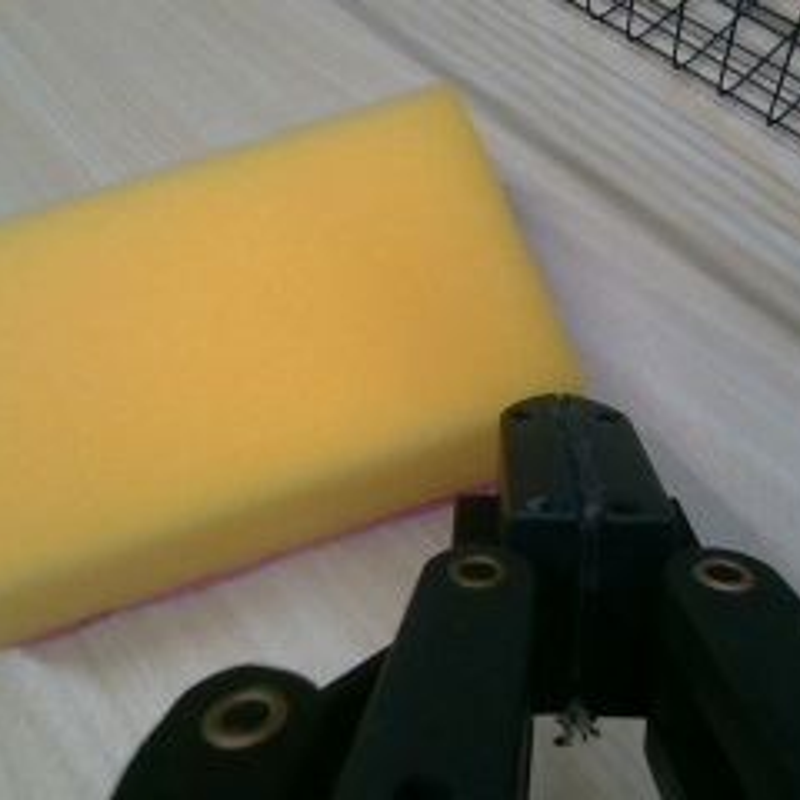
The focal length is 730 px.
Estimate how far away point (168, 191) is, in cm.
12.7
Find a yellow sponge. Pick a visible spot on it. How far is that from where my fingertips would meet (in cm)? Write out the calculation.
Where the fingertips would meet: at (542, 441), depth ≈ 11.2 cm
Yellow sponge: at (205, 361), depth ≈ 11.2 cm
Forward = object depth - fingertip depth = 11.2 - 11.2 = 0.0 cm
Right of the fingertips ≈ -5.2 cm
Down from the fingertips ≈ -1.2 cm
Straight-line distance = √(forward² + right² + down²) = √(0.0² + (-5.2)² + (-1.2)²) = 5.3 cm
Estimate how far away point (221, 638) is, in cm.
12.4
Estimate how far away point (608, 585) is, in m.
0.074
